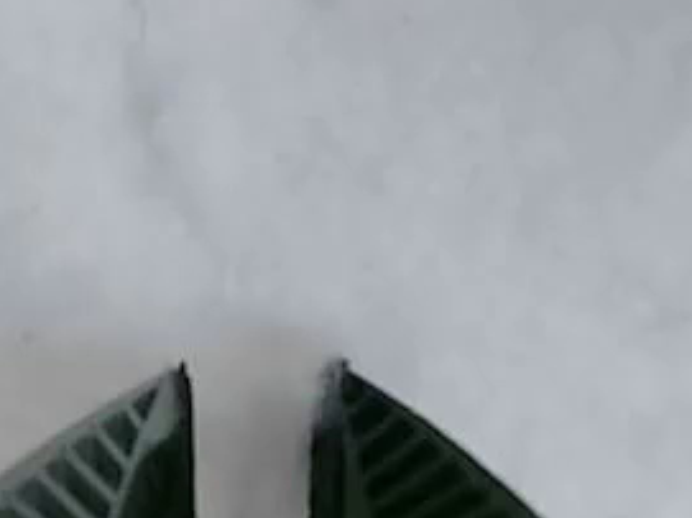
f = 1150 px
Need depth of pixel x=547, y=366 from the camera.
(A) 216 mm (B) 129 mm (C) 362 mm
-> (B)
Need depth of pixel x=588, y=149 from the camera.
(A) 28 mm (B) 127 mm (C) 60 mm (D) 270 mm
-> (B)
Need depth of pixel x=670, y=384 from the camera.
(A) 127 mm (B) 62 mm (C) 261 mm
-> (A)
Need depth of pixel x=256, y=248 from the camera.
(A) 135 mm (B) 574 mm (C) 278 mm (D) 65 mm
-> (A)
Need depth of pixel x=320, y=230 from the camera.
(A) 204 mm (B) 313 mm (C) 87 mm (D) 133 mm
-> (D)
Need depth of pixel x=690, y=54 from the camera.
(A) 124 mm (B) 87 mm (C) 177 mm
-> (A)
